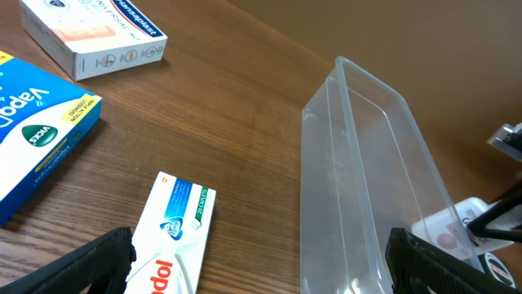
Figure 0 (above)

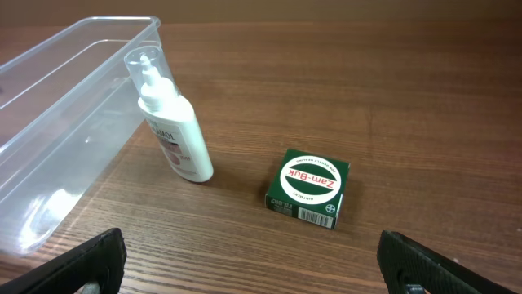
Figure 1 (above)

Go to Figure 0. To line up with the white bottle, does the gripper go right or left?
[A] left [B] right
[B] right
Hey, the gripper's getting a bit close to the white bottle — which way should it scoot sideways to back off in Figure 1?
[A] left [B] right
[B] right
